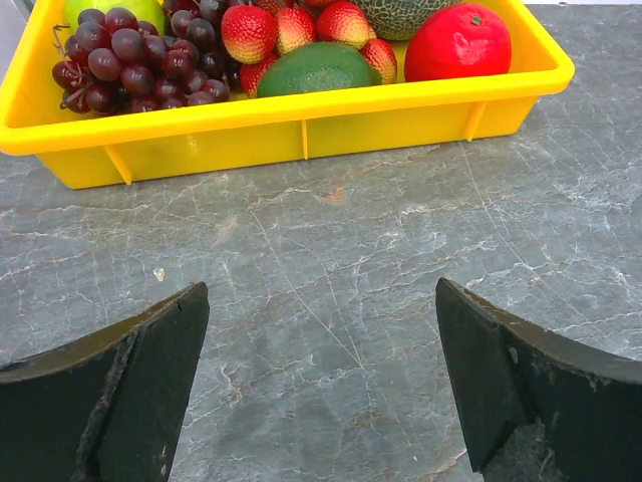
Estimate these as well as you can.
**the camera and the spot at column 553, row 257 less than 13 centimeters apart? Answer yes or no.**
no

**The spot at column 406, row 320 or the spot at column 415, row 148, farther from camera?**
the spot at column 415, row 148

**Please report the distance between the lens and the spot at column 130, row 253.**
about 25.4 centimeters

